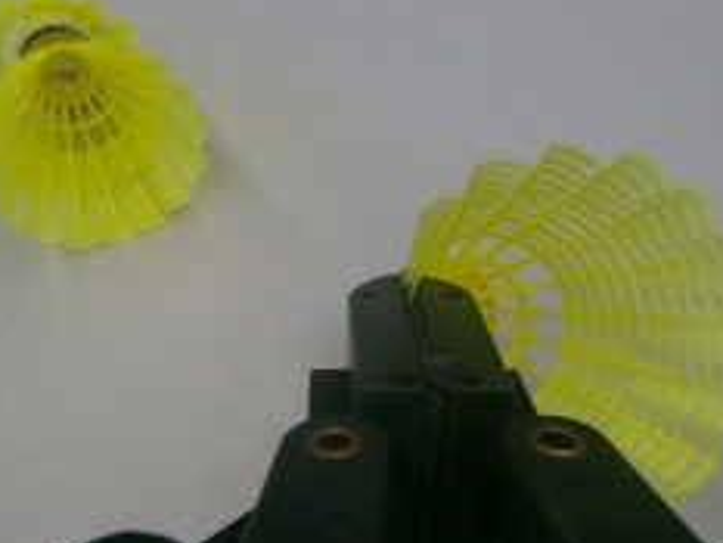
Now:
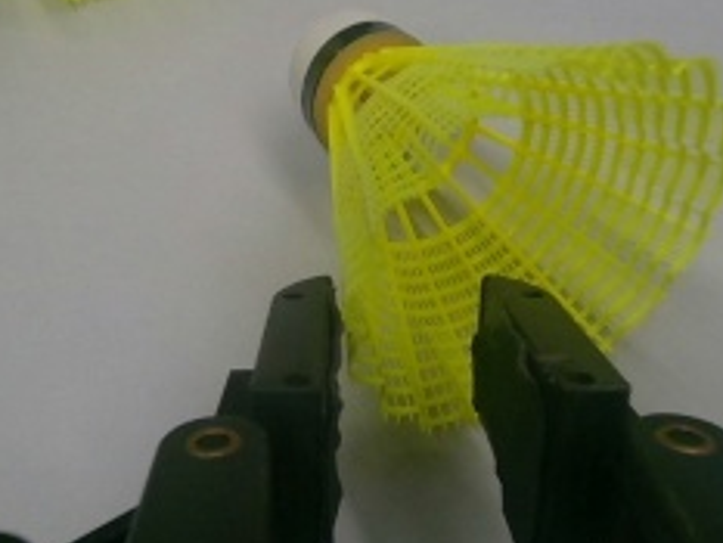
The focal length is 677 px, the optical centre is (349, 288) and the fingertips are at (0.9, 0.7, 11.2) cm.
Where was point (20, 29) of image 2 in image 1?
[38, 271]
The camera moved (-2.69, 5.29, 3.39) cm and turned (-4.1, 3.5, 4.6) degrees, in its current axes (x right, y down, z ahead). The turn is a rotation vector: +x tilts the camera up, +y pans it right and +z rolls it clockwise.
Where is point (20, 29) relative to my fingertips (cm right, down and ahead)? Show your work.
Match in image 1: (38, 271)
Lens distortion: small
With the camera's turn undone = (38, 271) rotated by (4.1, -3.5, -4.6) degrees = (-17, 249)
Disparity in y = 249 - 29 = 220 px
Pixels from centre = 249 - 288 = -39 px
Depth = (focal length * move down - pixels from centre * move ahead) / disparity = (677 * 5.29 - (-39) * 3.39) / 220 = (3581.33 - (-132.21)) / 220 = 3713.54 / 220 = 16.9 cm
Right of the camera = (x - centre x) * depth / focal length = (20 - 349) * 16.9 / 677 = -8.2 cm
Down from the camera = (y - centre y) * depth / focal length = (29 - 288) * 16.9 / 677 = -6.5 cm
Offset = (right, down, depth) - fingertips = (-8.2, -6.5, 16.9) - (0.9, 0.7, 11.2) = (-9.1, -7.2, 5.7) cm
Between the fingers? no
